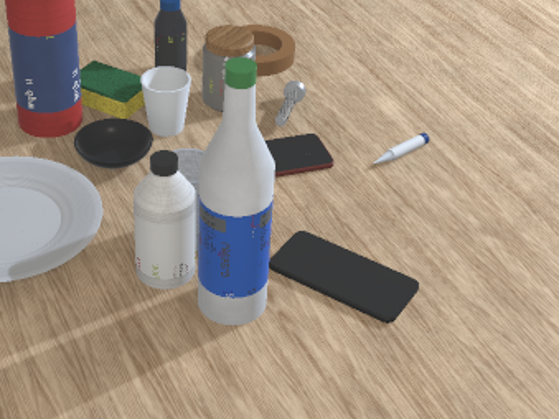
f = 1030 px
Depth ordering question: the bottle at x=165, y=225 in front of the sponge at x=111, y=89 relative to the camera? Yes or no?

yes

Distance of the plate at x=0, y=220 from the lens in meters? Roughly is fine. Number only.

1.2

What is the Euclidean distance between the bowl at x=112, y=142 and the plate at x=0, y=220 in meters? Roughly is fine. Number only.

0.2

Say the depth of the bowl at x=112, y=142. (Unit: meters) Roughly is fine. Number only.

1.4

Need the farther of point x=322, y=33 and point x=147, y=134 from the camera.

point x=322, y=33

